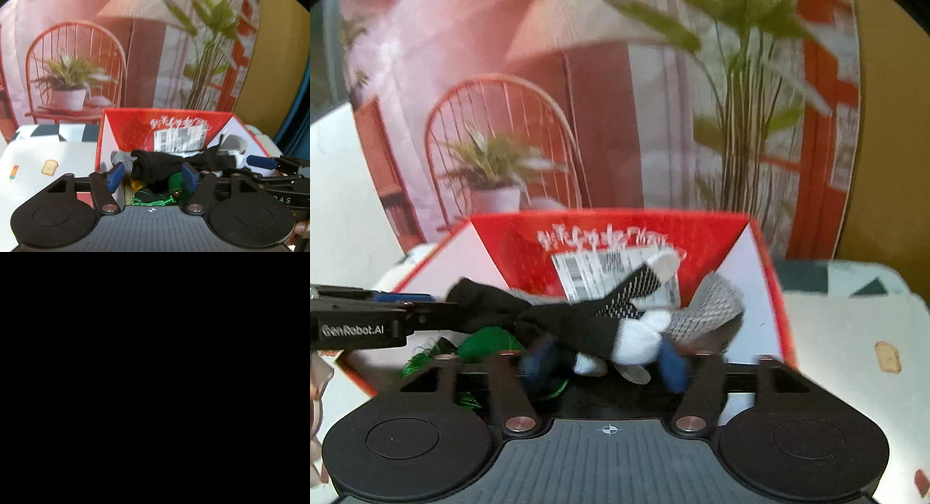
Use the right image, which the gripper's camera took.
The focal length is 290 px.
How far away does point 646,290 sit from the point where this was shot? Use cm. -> 21.0 centimeters.
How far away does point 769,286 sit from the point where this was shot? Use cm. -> 16.9 centimeters.
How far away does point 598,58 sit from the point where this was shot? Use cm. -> 38.3 centimeters.
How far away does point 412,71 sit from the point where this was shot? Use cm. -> 44.3 centimeters.
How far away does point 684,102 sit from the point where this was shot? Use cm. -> 39.8 centimeters.
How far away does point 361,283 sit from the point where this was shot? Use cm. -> 89.8 centimeters.
